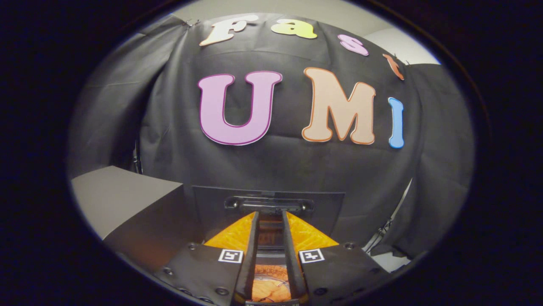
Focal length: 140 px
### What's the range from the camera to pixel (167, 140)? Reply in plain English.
It's about 15.9 inches away.

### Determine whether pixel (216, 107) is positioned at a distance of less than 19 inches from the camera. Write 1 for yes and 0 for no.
1

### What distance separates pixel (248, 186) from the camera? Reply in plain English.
It's 17.5 inches away.

